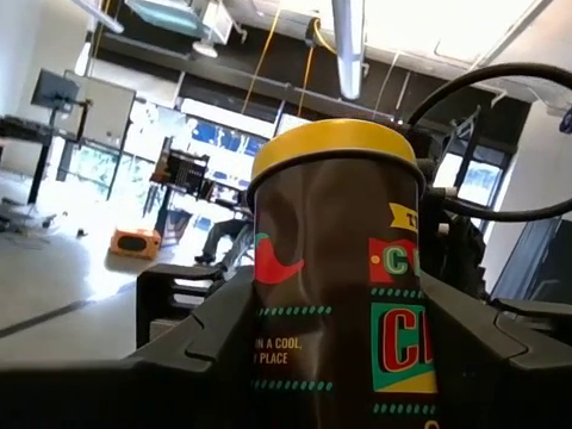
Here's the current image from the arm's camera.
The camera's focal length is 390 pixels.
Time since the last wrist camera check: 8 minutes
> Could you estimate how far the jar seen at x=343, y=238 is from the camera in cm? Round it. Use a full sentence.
Along the camera's viewing axis, the jar seen at x=343, y=238 is 8 cm out.
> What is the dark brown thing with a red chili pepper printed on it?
A canister with a lid
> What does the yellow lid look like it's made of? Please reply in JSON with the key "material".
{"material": "plastic"}
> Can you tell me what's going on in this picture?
A gripper is holding a brown canister with a yellow lid up close, with a bright, tilted view of a workshop-like room with equipment and big windows behind it.
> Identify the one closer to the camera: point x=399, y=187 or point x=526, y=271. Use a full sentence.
Of point x=399, y=187 and point x=526, y=271, nearest the camera position is point x=399, y=187.
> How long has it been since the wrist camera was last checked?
It has been 8 minutes since the last wrist camera check.
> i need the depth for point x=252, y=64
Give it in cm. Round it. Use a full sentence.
In this image, the depth of point x=252, y=64 is roughly 438 cm.
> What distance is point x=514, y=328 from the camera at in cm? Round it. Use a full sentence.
Point x=514, y=328 appears at a camera distance of 7 cm.
